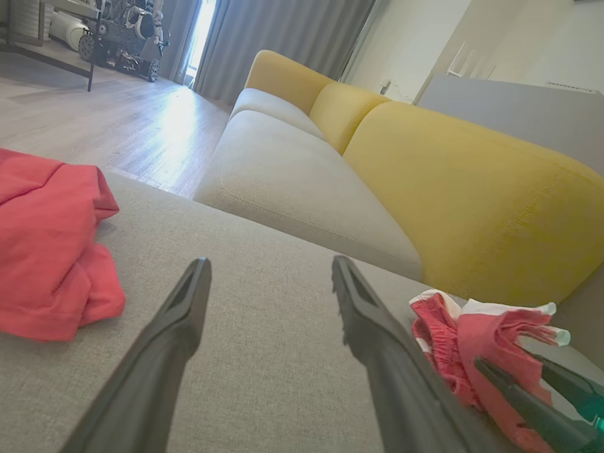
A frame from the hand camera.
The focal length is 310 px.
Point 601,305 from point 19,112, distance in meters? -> 2.054 m
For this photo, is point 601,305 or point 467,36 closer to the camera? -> Point 601,305
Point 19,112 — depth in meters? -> 1.172 m
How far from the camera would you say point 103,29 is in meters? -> 2.503 m
